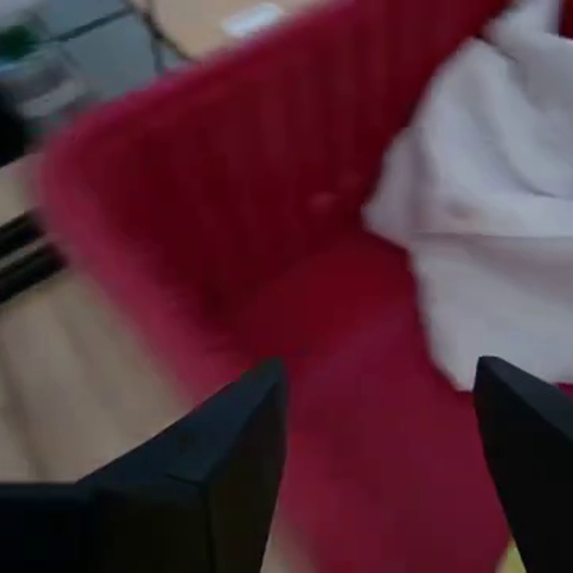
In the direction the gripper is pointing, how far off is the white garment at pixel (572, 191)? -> 10.5 inches ahead.
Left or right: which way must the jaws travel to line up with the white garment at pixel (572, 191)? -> Pretty sure it's right.
